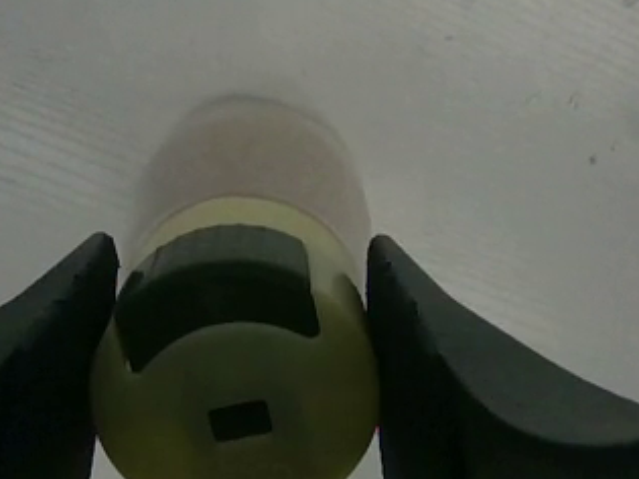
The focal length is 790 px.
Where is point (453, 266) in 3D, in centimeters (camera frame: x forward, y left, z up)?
(23.4, -3.9, -0.7)

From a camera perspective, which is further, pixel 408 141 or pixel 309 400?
pixel 408 141

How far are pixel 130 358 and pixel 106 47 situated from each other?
11.9 cm

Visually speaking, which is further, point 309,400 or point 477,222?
point 477,222

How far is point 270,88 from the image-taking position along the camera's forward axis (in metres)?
0.21

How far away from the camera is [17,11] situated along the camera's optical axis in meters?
0.20

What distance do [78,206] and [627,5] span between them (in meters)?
0.16

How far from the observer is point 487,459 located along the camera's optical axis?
7.4cm

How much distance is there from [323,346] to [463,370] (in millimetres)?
30

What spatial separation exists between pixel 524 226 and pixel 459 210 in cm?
2.0

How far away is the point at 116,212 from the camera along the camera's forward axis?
0.728 feet

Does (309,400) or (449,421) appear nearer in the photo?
(449,421)

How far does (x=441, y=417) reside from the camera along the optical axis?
9.1 centimetres

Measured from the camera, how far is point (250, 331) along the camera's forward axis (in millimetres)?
114

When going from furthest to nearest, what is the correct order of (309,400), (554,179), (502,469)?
(554,179) → (309,400) → (502,469)

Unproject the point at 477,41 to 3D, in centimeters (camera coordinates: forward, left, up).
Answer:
(21.3, -4.3, 5.4)

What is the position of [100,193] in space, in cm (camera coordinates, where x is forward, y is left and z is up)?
(22.0, 6.2, 1.3)

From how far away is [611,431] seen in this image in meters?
0.07

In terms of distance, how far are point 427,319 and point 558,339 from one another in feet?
0.49

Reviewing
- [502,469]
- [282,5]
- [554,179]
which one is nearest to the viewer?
[502,469]

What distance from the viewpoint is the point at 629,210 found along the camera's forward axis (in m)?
0.23

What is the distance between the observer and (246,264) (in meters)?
0.11

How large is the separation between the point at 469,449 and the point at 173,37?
0.516ft
